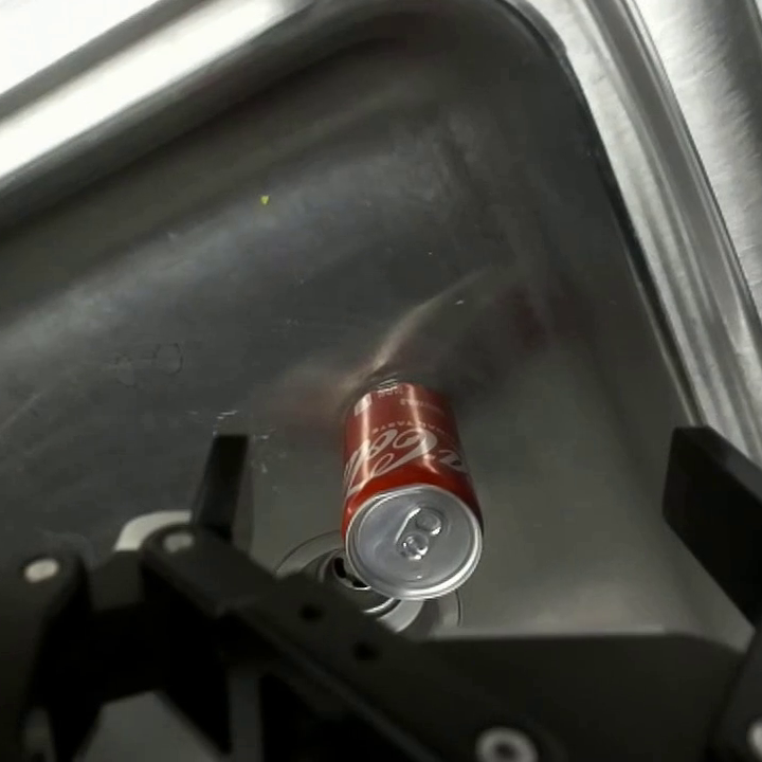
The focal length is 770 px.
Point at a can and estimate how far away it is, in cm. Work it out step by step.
Location: (406, 456)
Opposite edges: (343, 491), (474, 491)
Span in pixels = 474 - 343 = 131 px
Actual span ~ 5.4 cm
Distance = focal length * actual span / span in pixels = 770 * 5.4 / 131 = 31.7 cm
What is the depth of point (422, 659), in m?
0.08
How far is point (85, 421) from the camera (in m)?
0.41
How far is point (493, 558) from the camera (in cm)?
43.1
